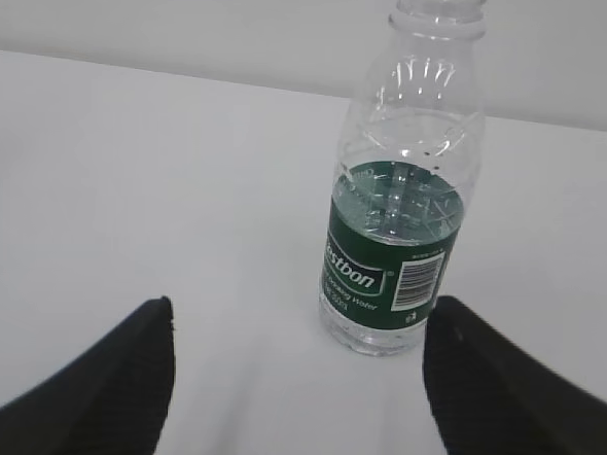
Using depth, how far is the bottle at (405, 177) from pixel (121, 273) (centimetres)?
18.1
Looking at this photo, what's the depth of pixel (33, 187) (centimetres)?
35.0
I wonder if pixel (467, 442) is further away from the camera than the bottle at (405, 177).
no
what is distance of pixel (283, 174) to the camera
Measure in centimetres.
38.0
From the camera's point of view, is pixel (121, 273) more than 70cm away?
no
